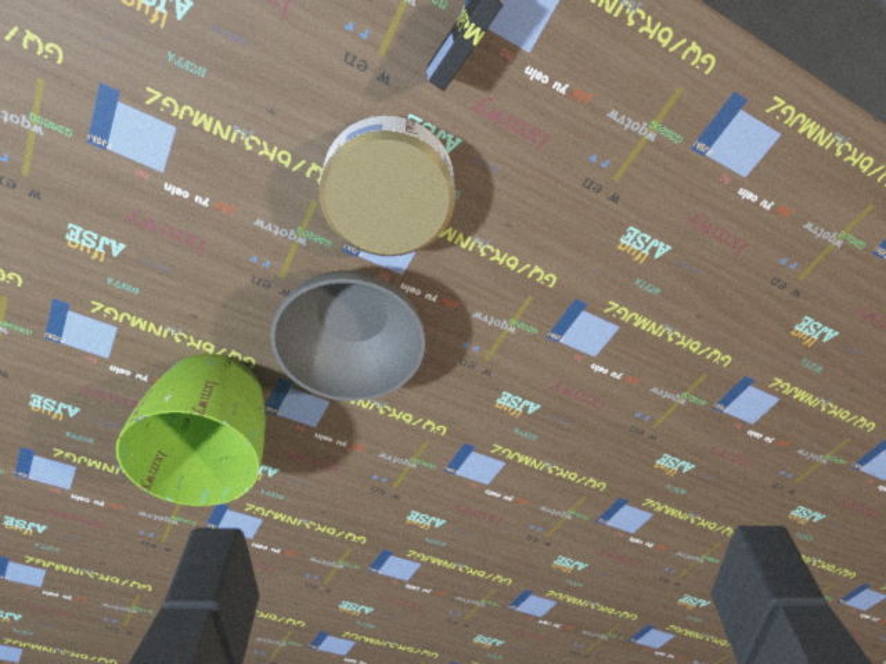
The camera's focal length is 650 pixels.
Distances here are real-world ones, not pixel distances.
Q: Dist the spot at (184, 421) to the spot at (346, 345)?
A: 0.16 m
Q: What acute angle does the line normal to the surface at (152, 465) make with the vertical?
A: 85 deg
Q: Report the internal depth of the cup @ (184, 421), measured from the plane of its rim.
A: 0.08 m
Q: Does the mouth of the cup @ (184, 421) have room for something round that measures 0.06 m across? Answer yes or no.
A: yes
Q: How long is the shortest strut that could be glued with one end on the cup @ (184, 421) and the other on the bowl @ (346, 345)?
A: 0.04 m
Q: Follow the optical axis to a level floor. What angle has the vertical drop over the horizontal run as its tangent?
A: 53 deg
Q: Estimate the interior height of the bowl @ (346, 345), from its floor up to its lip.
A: 0.04 m
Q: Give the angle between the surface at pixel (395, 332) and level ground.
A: 38 deg
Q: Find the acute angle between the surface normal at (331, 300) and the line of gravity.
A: 1 deg
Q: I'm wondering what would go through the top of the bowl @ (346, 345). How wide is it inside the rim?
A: 0.10 m
